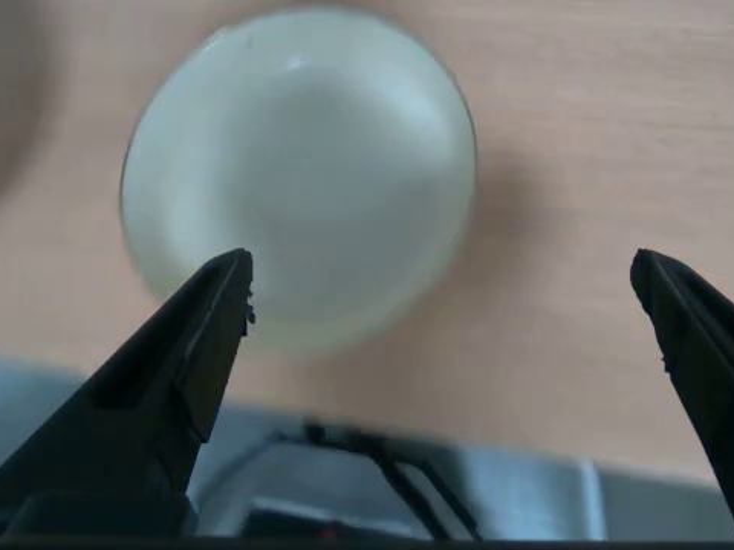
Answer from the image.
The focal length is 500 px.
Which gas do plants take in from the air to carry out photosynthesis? Plants take in carbon dioxide for photosynthesis.
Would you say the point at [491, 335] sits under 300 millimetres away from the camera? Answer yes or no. yes
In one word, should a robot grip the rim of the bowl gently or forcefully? Gently
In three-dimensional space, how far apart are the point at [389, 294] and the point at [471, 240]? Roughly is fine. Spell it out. forty-one millimetres
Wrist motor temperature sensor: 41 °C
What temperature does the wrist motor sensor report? 41 °C
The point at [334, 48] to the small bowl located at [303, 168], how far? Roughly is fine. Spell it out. fifty-seven millimetres
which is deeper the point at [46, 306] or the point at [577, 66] the point at [46, 306]
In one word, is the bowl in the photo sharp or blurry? Blurry
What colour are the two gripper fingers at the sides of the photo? Black
